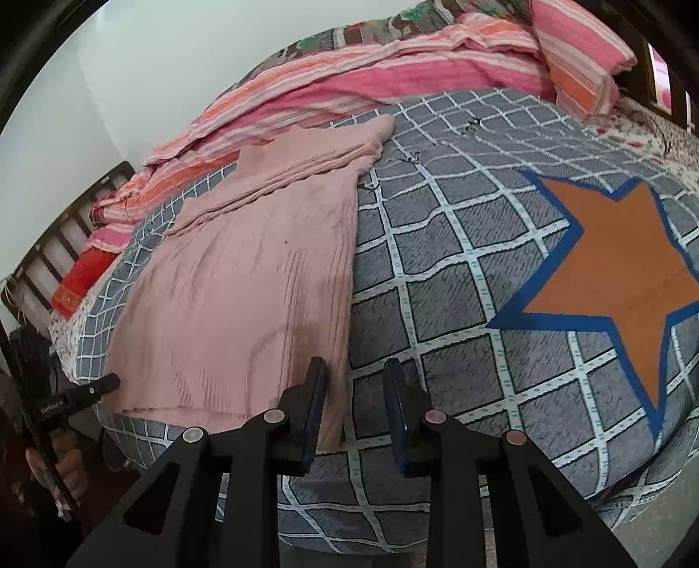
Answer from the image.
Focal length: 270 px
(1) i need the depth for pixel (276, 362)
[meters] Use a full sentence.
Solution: Seen from the camera, pixel (276, 362) lies at a depth of 0.143 m.
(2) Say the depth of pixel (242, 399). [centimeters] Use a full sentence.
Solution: Pixel (242, 399) has a depth from the camera of 14.2 cm.
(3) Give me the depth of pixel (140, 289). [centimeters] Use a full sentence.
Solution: Relative to the camera, pixel (140, 289) sits at a depth of 26.3 cm.
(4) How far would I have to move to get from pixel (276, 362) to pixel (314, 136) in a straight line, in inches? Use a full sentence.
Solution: The 3D distance between pixel (276, 362) and pixel (314, 136) comes to 16.3 in.
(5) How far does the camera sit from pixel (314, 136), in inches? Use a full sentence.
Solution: From the viewpoint of this photo, pixel (314, 136) is 16.0 in away.
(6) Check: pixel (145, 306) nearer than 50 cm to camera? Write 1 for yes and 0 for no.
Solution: 1
